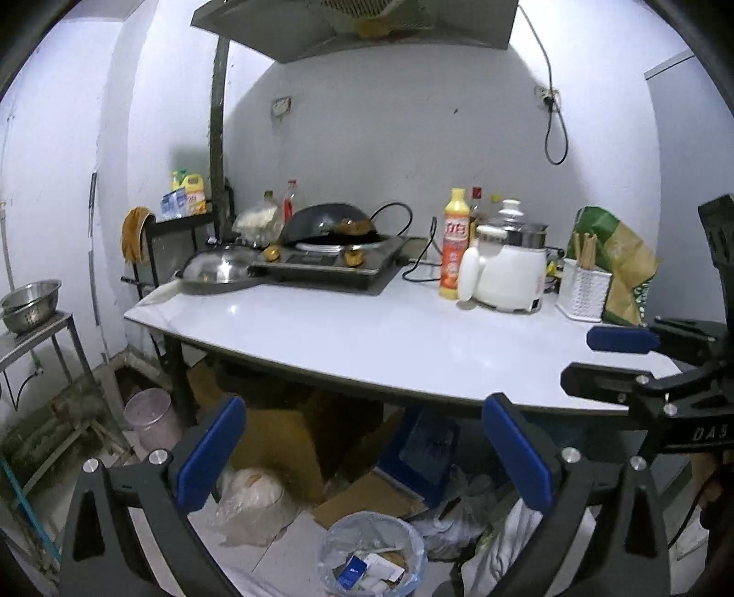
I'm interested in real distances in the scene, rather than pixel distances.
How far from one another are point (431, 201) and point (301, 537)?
1182 millimetres

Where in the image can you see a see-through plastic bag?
[254, 502]

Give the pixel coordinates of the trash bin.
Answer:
[371,558]

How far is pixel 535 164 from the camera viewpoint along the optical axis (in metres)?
0.692

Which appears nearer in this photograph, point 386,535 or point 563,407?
point 563,407

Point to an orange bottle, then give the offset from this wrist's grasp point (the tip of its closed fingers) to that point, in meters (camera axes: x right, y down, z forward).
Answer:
(454,246), offset (0.187, -0.172, 0.413)

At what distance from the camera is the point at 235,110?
37.17 inches

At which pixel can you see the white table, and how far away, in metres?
(367, 340), 0.437 metres

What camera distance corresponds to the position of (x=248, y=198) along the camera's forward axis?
1.090m

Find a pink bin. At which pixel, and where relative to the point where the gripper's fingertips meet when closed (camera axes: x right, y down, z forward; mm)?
(152, 424), offset (-797, 384, 655)

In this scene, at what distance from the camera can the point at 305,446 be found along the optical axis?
0.670m

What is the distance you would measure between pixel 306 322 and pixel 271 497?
1.814 ft

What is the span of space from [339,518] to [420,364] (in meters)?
0.590

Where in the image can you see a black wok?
(332, 222)

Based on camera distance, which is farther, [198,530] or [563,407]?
[198,530]

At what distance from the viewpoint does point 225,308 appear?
0.558m

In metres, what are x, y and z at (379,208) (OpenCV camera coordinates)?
(0.058, -0.368, 0.937)

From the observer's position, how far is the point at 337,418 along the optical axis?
2.569 feet

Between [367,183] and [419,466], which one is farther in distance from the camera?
[367,183]

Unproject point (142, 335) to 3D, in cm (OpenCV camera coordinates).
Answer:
(-106.2, 10.4, 105.3)

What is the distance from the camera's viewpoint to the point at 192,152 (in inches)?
37.96

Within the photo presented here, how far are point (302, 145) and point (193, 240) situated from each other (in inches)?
25.86

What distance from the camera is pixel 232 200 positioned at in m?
1.110
